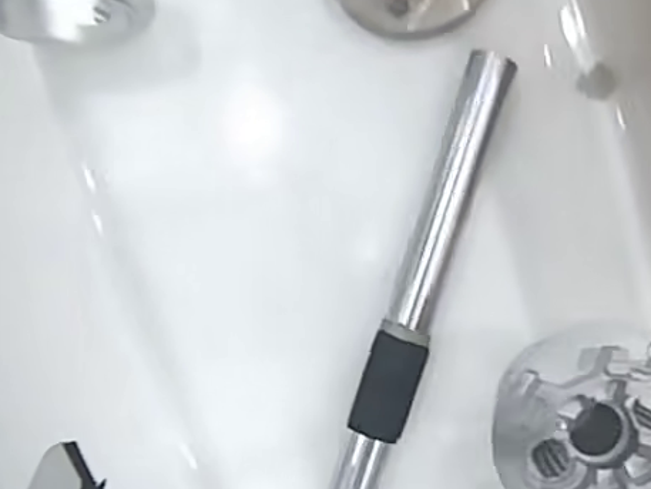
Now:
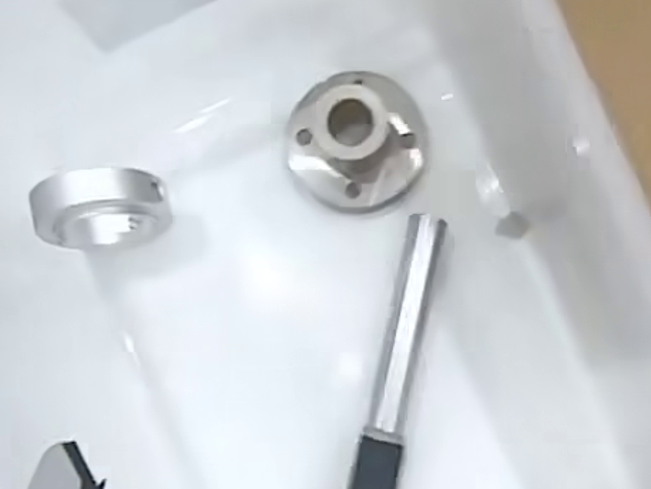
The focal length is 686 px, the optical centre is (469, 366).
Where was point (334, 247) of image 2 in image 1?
[364, 80]
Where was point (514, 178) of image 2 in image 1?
[604, 20]
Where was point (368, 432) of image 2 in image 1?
[387, 328]
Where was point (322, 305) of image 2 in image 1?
[342, 158]
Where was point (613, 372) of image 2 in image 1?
out of view
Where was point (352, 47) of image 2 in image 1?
out of view
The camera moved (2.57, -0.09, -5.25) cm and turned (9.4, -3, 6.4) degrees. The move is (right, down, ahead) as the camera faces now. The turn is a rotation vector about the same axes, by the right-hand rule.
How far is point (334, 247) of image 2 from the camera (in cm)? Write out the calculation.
Same point in image 1: (364, 80)
Lens distortion: small
With the camera's turn undone = (364, 80) rotated by (-9.4, 3, -6.4) degrees = (382, 217)
Shift in x = 382 − 334 = 48 px
Pixels from centre = 382 − 469 = -87 px
Depth = (focal length × move right − pixels from centre × move ahead) ÷ shift = (686 × 2.57 − (-87) × (-5.25)) ÷ 48 = (1763.02 − 456.75) ÷ 48 = 1306.27 ÷ 48 = 27.2 cm
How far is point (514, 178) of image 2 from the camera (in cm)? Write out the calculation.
Same point in image 1: (604, 20)
Lens distortion: too large to triangulate
Depth by eye ≈ 27.9 cm
